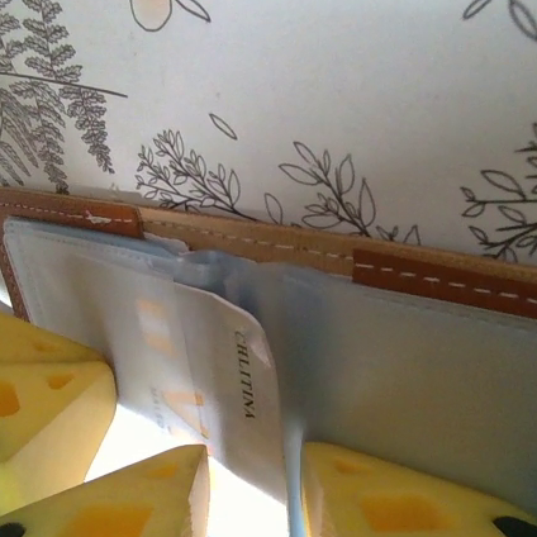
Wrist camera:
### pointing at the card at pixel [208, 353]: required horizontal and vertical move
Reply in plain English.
You point straight at the card at pixel [208, 353] after moving 0.009 m left and 0.020 m up.

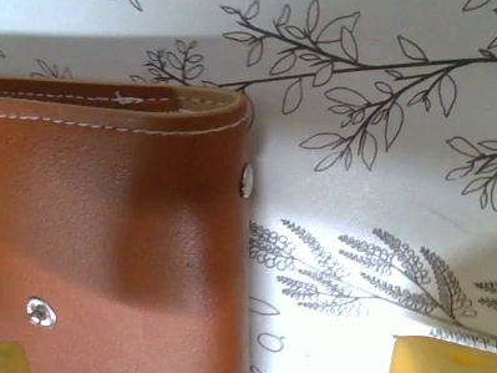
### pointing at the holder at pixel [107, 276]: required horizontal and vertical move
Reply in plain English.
You point straight at the holder at pixel [107, 276] after moving 0.022 m left and 0.008 m up.

